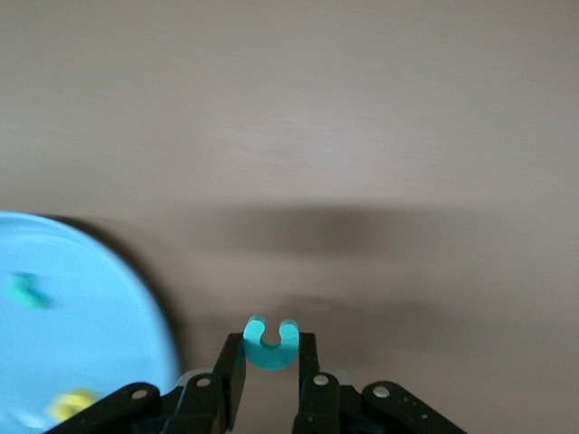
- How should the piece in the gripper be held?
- Grip it gently by its sides so the small curved piece doesn't slip out.
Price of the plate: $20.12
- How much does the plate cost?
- The plate costs $20.12.
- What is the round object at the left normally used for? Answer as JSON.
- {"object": "plate", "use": "serving or holding food"}
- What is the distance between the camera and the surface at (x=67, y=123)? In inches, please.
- The depth of the surface at (x=67, y=123) is 9 in.
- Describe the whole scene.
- A black two-fingered gripper holds a small teal curved piece above a plain beige-grey surface. At the lower left is part of a blue plate with a blurry green piece and a blurry yellow piece on it. Soft shadows fall across the surface.
